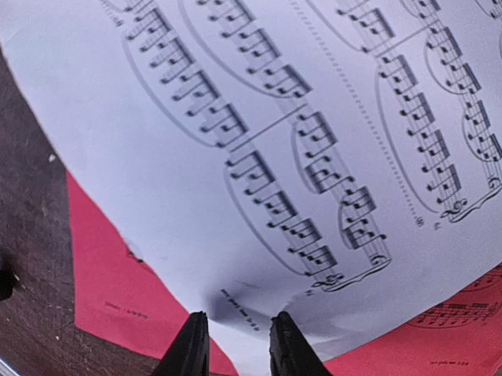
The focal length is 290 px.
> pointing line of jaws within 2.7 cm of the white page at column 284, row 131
nope
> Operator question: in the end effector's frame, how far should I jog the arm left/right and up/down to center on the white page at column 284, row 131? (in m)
Go 0.012 m right and 0.066 m up.
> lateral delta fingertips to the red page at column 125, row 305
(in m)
I'd say 0.048 m left.
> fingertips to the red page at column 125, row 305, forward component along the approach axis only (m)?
0.012 m along the approach axis.
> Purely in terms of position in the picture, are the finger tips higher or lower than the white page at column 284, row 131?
In the picture, the finger tips appear lower than the white page at column 284, row 131.
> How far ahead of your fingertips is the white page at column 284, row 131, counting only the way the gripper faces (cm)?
Roughly 1.1 cm.
